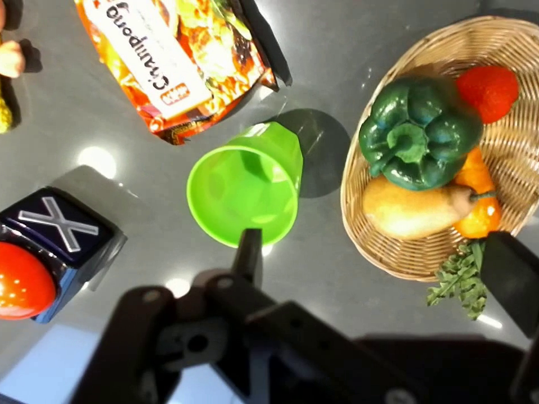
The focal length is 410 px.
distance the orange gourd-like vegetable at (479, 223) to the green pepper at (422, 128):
0.123 meters
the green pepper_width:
0.073 meters
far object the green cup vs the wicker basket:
the green cup
